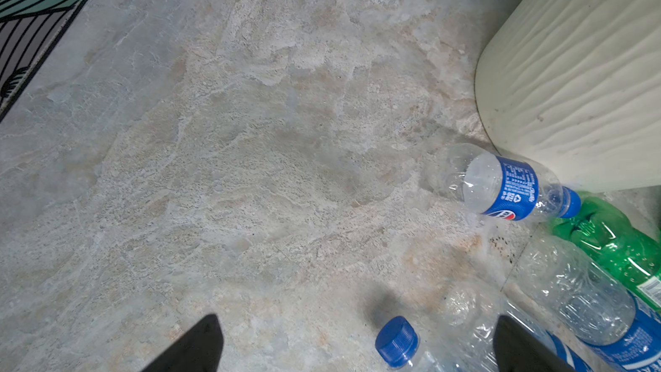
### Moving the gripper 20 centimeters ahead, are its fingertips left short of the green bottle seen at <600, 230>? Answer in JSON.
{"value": false}

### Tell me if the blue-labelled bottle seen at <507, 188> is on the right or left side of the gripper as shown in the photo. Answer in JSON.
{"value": "right"}

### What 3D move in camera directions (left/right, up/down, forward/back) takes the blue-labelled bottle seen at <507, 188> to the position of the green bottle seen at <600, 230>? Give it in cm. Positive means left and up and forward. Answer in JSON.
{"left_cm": -10.0, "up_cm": -3.9, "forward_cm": 1.8}

